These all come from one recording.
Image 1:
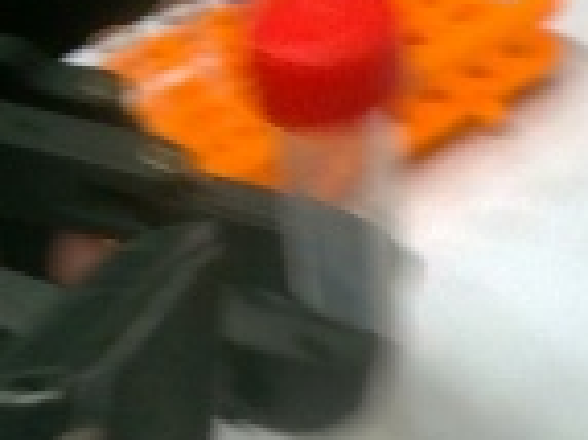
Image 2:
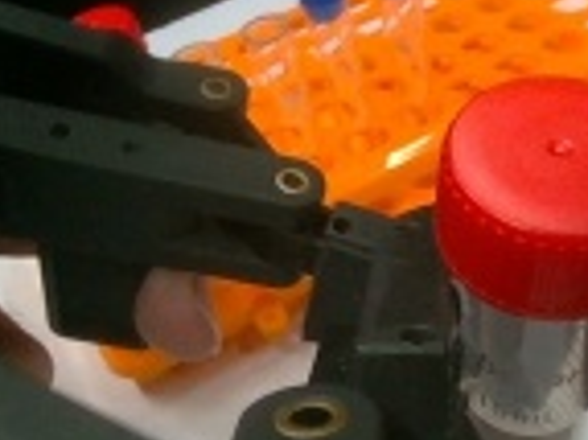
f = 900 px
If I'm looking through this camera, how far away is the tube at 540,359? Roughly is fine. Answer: 79 mm
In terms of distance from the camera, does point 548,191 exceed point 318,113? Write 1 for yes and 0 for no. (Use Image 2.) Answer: 0
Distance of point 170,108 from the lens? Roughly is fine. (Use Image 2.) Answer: 150 mm
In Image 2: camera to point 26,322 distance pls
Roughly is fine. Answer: 355 mm
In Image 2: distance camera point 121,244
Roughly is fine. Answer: 146 mm
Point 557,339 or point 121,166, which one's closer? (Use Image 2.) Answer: Point 557,339
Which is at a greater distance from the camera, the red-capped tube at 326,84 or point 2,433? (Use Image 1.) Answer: The red-capped tube at 326,84
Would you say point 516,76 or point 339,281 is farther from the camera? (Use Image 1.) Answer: Point 516,76
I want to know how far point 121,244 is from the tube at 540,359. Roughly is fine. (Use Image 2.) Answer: 83 mm
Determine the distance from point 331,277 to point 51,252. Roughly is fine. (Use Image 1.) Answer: 71 mm
